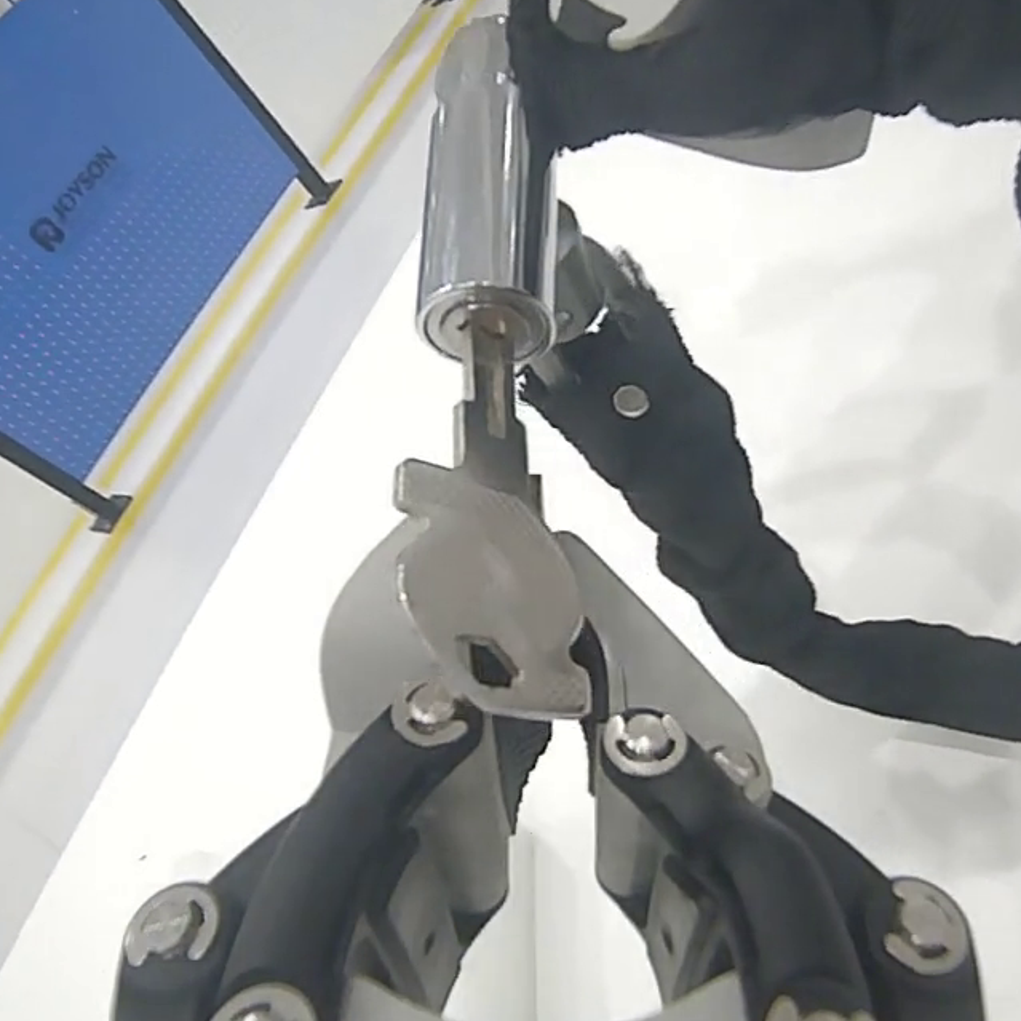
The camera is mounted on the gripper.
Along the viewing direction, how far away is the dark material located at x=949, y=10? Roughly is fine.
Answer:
9 centimeters or so.
